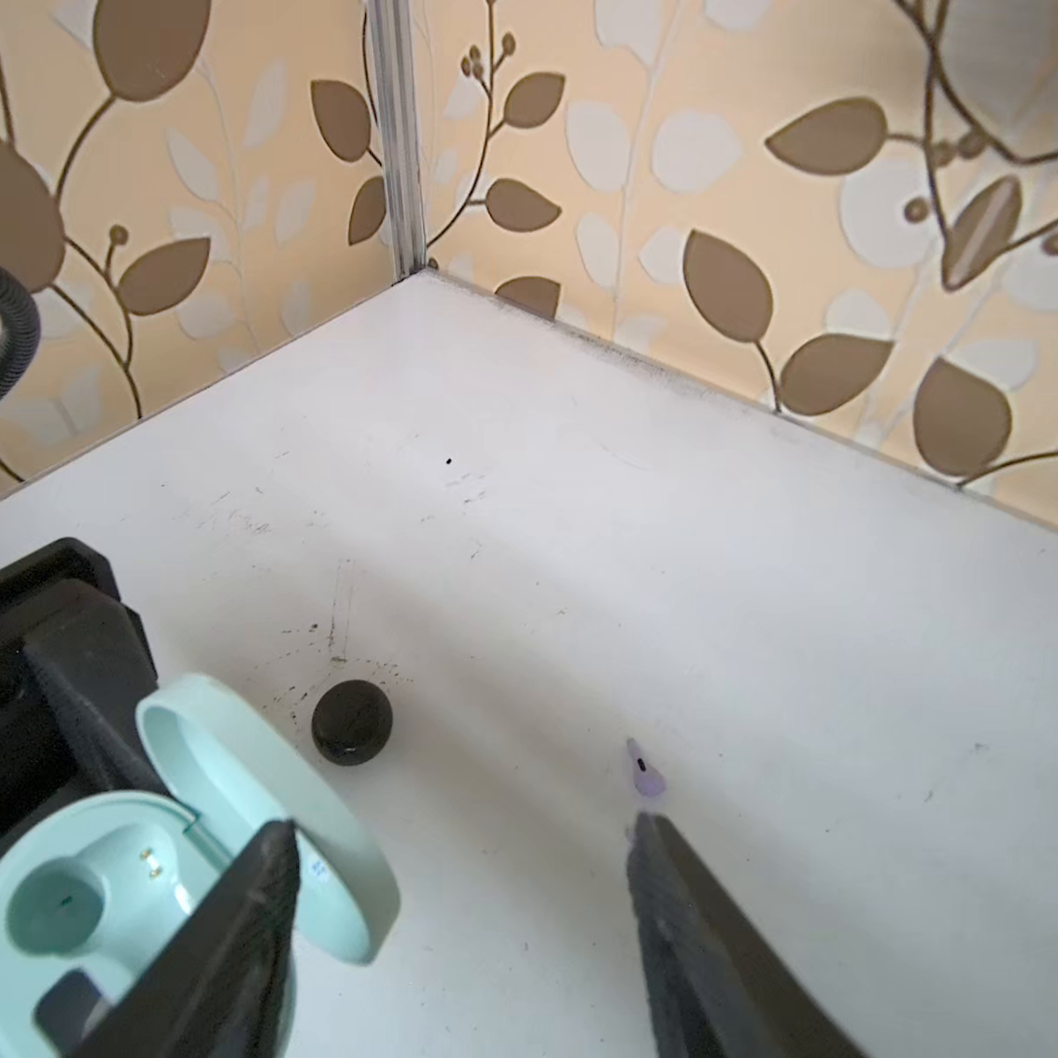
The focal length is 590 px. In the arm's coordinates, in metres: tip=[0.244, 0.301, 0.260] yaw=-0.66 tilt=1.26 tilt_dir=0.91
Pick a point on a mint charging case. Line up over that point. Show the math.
Mint charging case: pixel (83, 907)
Going straight down, the gripper lands at: (469, 1052)
Gap right in the picture ~ -0.069 m
Gap up in the picture ~ -0.001 m
Picture right, in the arm's axes = (cos(yaw), sin(yaw)) = (cos(-0.66), sin(-0.66)) = (0.790, -0.613)
Picture up, in the arm's axes = (-sin(yaw), cos(yaw)) = (0.613, 0.790)
Move = gap right * picture right + gap up * picture up = -0.069 * (0.790, -0.613) + (-0.001) * (0.613, 0.790) = (-0.055, 0.042) m
Target = tip + move = (0.244, 0.301) + (-0.055, 0.042) = (0.189, 0.343) m
Distance to move = sqrt((-0.055)**2 + 0.042**2) = 0.069 m
Lined up before the move (within 0.02 m)? 0.069 >= 0.02, so no
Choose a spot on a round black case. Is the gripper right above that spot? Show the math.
Round black case: pixel (352, 722)
Going straight down, the gripper lands at: (469, 1052)
Gap right in the picture ~ -0.068 m
Gap up in the picture ~ 0.141 m
Picture right, in the arm's axes = (cos(yaw), sin(yaw)) = (cos(-0.66), sin(-0.66)) = (0.790, -0.613)
Picture up, in the arm's axes = (-sin(yaw), cos(yaw)) = (0.613, 0.790)
Move = gap right * picture right + gap up * picture up = -0.068 * (0.790, -0.613) + 0.141 * (0.613, 0.790) = (0.033, 0.153) m
Target = tip + move = (0.244, 0.301) + (0.033, 0.153) = (0.277, 0.454) m
Distance to move = sqrt(0.033**2 + 0.153**2) = 0.157 m
Lined up (within 0.02 m)? 0.157 >= 0.02, so no
